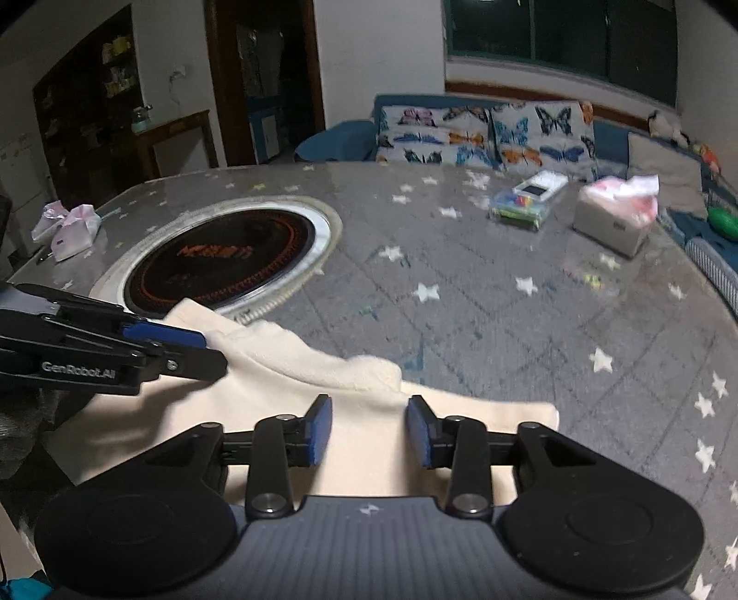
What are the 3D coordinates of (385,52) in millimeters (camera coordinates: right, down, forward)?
(100, -1630, 1634)

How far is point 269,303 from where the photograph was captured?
278 mm

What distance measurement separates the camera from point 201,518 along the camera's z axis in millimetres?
47

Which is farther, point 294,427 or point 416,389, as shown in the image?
point 416,389

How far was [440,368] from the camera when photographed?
212mm

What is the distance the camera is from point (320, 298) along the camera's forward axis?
0.28 m

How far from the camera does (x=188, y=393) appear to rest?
18.7 cm

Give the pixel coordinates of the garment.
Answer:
(286, 364)

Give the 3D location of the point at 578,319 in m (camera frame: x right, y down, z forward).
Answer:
(0.167, 0.000, 0.238)

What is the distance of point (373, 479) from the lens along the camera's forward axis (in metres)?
0.14

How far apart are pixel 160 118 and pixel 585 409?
10.552 ft

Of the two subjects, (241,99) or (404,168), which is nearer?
(404,168)

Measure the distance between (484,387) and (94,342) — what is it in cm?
21.0

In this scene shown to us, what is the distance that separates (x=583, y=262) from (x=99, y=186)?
3.46 meters

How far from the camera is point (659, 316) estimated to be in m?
0.23

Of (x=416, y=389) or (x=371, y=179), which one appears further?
(x=371, y=179)

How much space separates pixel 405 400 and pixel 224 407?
0.10 m

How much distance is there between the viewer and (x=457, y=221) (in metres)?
0.38
